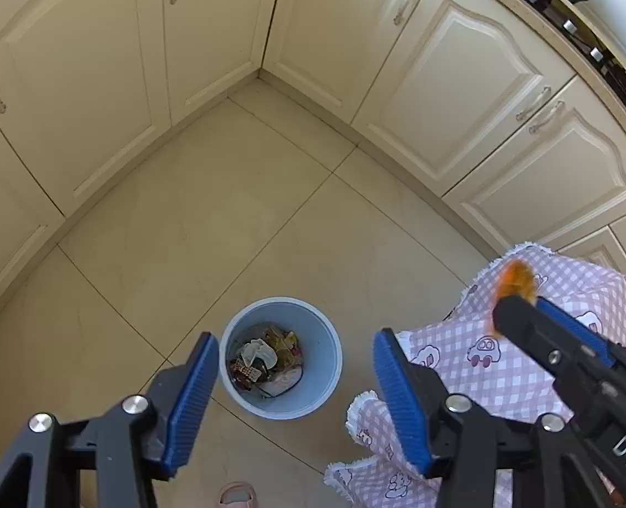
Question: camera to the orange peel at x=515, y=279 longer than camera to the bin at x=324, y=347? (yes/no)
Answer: No.

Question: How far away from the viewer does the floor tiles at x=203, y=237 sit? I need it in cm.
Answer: I'd estimate 93.6 cm.

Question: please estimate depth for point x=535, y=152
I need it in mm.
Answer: 753 mm, roughly.

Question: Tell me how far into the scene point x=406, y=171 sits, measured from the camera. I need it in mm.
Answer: The camera is 1133 mm from point x=406, y=171.

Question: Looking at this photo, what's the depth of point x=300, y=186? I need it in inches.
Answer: Its depth is about 42.5 in.

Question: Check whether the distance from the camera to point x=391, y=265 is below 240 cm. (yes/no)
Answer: Yes.

